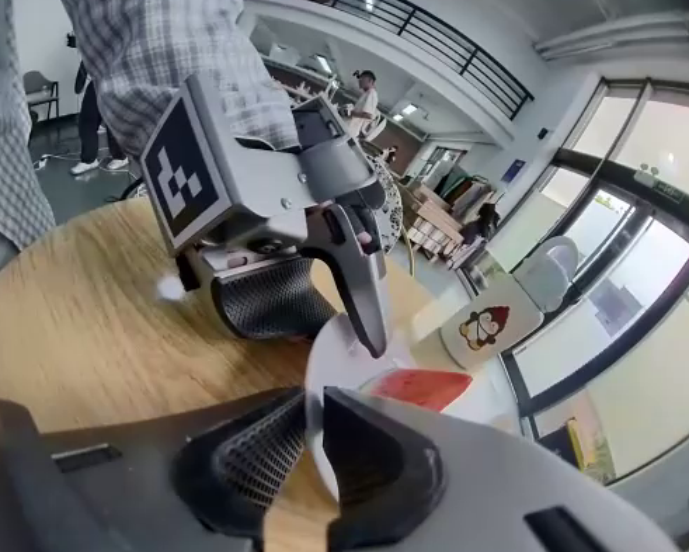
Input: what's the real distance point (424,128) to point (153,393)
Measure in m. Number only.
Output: 8.160
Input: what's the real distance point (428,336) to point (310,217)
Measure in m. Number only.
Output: 0.230
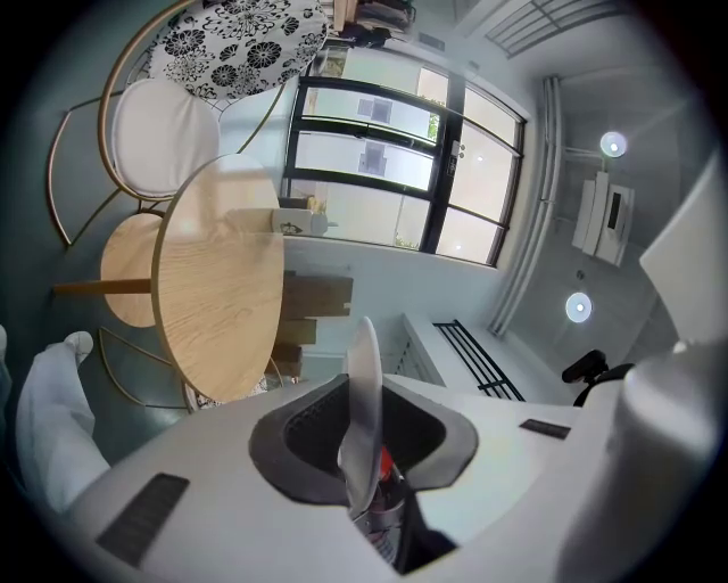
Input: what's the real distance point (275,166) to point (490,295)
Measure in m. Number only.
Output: 4.430
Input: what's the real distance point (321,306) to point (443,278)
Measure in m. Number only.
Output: 2.109
